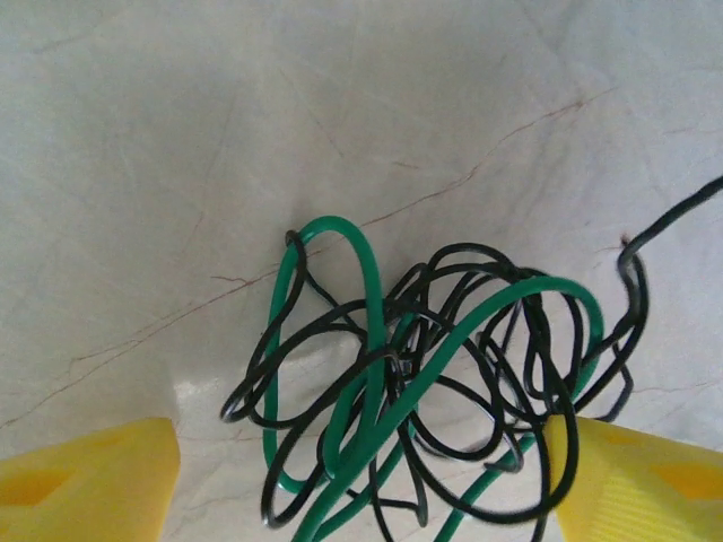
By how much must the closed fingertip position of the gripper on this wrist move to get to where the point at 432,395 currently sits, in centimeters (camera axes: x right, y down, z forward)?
(2.1, 0.0, 3.3)

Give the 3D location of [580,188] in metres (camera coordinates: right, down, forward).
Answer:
(0.063, -0.024, 0.123)

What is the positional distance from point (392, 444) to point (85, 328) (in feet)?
0.275

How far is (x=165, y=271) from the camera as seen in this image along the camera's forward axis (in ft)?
0.295

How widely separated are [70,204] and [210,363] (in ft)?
0.139

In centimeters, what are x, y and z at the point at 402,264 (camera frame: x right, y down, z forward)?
(1.2, -0.2, 11.0)

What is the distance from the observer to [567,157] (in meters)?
0.119

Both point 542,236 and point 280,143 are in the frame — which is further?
point 542,236

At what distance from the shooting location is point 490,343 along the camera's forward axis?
0.114 meters

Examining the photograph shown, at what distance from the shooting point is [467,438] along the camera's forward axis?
0.445 ft

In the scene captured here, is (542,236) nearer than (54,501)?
No

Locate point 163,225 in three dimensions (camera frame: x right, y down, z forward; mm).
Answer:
(-38, -9, 87)

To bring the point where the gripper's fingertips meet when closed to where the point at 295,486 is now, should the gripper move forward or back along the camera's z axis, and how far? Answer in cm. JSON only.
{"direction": "forward", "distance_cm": 2.1}

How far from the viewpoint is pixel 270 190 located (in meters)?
0.093

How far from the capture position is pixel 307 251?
100mm

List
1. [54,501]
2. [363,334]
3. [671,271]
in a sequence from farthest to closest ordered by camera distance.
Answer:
[671,271], [363,334], [54,501]

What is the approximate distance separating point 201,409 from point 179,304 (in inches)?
1.03

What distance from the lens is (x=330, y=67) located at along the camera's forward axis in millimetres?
90

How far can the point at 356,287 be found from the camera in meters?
0.107

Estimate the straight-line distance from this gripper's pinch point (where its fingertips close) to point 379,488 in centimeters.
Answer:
4.2

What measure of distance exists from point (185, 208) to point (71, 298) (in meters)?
0.028

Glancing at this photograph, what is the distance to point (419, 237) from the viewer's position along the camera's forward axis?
0.109 metres

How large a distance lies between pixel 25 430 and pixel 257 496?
55 millimetres

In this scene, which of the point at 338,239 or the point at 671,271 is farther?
the point at 671,271

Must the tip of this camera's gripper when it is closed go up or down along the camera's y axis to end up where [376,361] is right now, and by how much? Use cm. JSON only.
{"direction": "up", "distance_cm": 1.9}

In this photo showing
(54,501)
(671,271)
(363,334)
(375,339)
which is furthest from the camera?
(671,271)

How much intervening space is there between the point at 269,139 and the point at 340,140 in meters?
0.015
